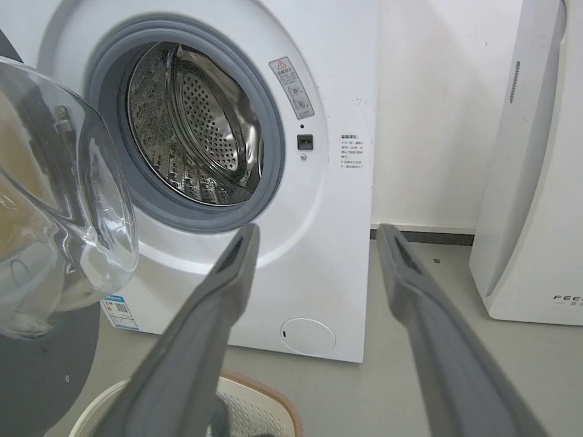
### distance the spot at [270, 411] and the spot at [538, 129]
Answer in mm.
647 millimetres or so.

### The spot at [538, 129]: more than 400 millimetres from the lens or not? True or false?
True

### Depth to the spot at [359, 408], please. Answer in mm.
The camera is 550 millimetres from the spot at [359, 408].

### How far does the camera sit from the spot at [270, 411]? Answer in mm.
Maybe 447 millimetres.

